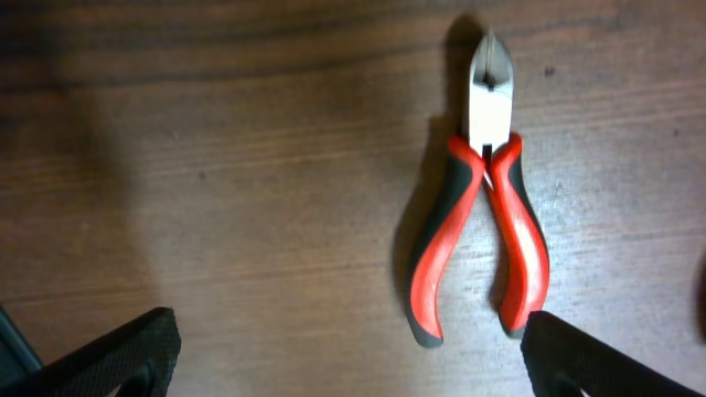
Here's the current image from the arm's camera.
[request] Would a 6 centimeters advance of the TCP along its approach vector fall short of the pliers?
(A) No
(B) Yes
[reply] A
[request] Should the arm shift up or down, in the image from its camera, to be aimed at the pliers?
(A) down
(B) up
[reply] B
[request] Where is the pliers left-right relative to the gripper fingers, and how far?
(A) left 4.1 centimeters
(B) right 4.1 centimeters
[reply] B
